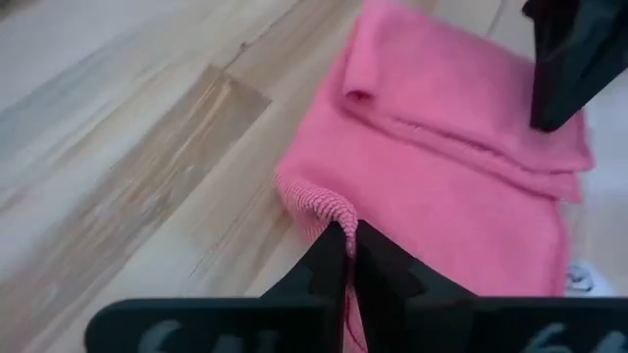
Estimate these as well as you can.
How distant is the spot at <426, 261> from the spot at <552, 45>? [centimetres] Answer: Roughly 13.2 cm.
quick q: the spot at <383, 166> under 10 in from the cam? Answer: Yes.
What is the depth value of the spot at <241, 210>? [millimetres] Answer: Estimated at 139 mm.
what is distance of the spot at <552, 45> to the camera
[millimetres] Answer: Estimated at 164 mm.
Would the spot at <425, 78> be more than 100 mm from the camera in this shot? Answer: Yes.
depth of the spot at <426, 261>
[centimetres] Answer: Its depth is about 14.1 cm.
